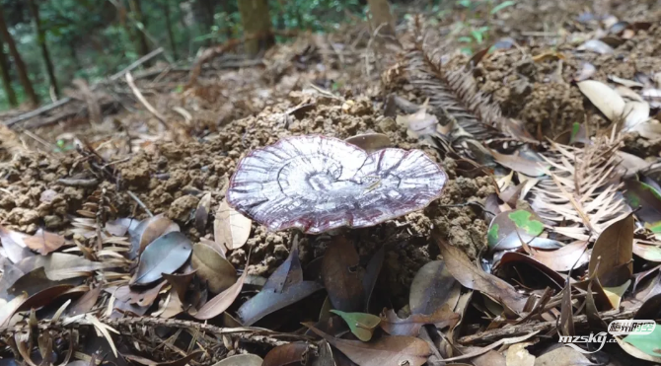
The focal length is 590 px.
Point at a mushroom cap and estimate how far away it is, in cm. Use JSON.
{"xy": [331, 184], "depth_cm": 32.4}
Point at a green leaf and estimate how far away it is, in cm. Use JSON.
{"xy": [360, 324], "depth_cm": 30.9}
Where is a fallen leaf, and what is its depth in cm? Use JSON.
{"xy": [478, 276], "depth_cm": 32.2}
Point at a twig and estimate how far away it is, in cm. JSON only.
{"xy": [542, 327], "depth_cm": 28.9}
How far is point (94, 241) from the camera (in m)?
0.399
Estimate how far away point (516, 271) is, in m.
0.332
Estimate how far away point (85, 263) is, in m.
0.381
